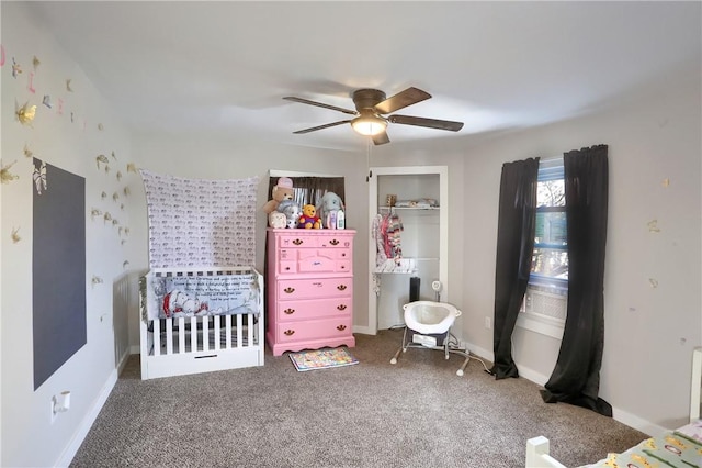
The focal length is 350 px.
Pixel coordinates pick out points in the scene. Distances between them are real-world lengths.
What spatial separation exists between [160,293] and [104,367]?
0.64m

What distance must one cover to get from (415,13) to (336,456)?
7.43 ft

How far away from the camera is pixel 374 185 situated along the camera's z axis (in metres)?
4.18

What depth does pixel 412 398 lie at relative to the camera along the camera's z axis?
271 centimetres

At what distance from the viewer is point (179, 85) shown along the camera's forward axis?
2248mm

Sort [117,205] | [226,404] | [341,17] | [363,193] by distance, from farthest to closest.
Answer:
1. [363,193]
2. [117,205]
3. [226,404]
4. [341,17]

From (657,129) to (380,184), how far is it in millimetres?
2683

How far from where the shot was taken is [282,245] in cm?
353

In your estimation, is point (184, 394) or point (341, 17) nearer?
point (341, 17)

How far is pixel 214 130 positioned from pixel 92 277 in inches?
64.7

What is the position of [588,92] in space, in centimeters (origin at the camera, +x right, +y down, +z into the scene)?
(151, -90, 226)

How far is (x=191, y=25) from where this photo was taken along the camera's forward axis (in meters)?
1.58

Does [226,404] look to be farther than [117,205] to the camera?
No

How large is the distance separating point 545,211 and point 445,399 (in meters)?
1.73

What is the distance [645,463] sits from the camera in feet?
5.16

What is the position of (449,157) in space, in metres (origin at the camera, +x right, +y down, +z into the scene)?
(1.09, -0.85, 3.94)

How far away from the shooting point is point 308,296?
3621 mm

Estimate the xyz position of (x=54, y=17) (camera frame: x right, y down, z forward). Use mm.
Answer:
(-1290, -942, 1543)

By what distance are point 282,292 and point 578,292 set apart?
254 centimetres

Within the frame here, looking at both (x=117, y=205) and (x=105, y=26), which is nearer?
(x=105, y=26)

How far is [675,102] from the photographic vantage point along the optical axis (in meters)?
2.16

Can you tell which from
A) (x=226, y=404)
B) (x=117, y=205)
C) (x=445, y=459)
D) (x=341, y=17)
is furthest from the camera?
(x=117, y=205)

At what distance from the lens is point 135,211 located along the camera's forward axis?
349 cm
